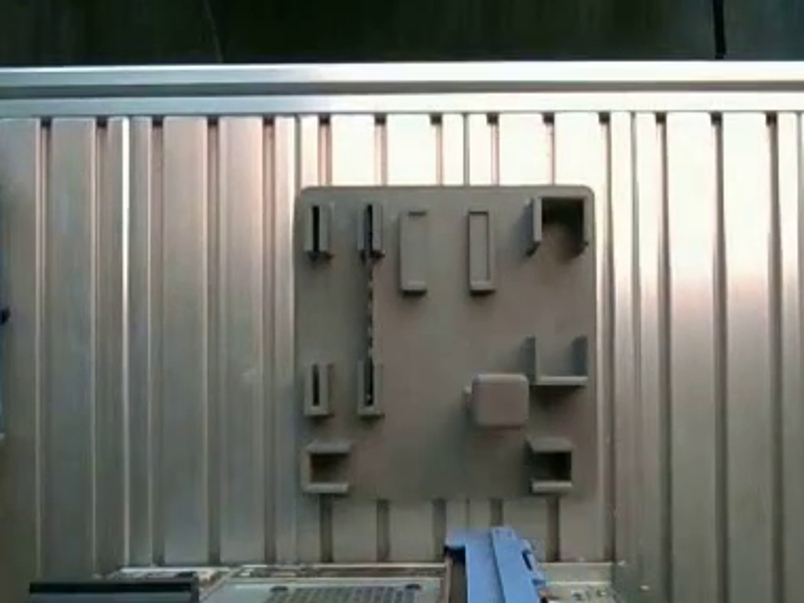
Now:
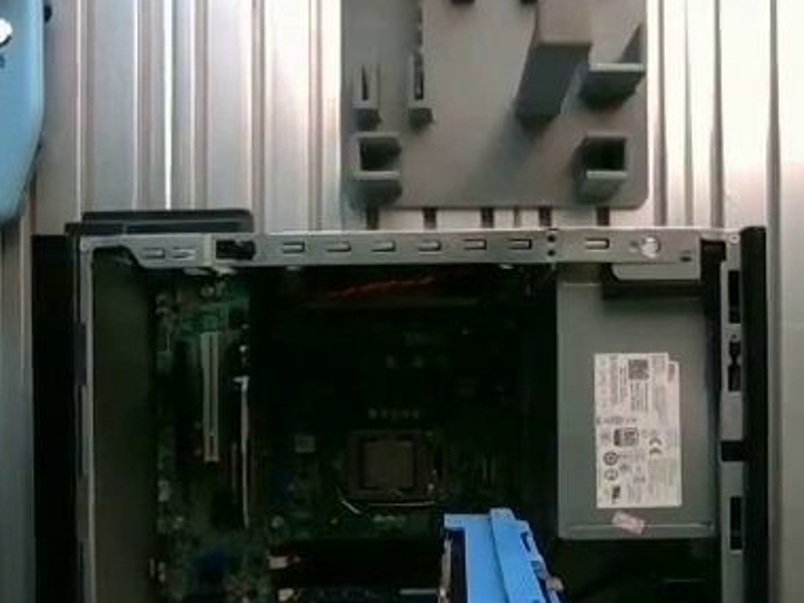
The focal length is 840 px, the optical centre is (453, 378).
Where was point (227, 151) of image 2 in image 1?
[183, 442]
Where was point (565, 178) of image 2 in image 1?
[515, 475]
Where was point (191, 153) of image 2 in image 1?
[148, 444]
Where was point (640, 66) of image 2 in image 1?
[584, 375]
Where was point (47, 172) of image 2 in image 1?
[7, 463]
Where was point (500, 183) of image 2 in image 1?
[451, 479]
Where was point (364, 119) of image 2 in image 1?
[316, 419]
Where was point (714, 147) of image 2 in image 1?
[662, 435]
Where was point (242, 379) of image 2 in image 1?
out of view
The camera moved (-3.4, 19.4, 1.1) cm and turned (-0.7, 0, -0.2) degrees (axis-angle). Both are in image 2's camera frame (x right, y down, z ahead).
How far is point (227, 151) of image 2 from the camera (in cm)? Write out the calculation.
Same point in image 1: (183, 442)
Lens distortion: small
Without the rotation = (183, 442) rotated by (0.7, 0, 0.2) degrees = (183, 431)
Parallax in y = 431 - 151 = 280 px
Pixels from centre = 431 - 378 = 53 px
Depth = (focal length * move down - pixels from centre * move ahead) / parallax = (840 * 19.4 - 53 * 1.1) / 280 = (16296 - 58.3) / 280 = 16237.7 / 280 = 58.0 cm
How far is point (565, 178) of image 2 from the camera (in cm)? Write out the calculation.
Same point in image 1: (515, 475)
Lens distortion: small
Without the rotation = (515, 475) rotated by (0.7, 0, 0.2) degrees = (515, 465)
Parallax in y = 465 - 178 = 287 px
Pixels from centre = 465 - 378 = 87 px
Depth = (focal length * move down - pixels from centre * move ahead) / parallax = (840 * 19.4 - 87 * 1.1) / 287 = (16296 - 95.7) / 287 = 16200.3 / 287 = 56.4 cm
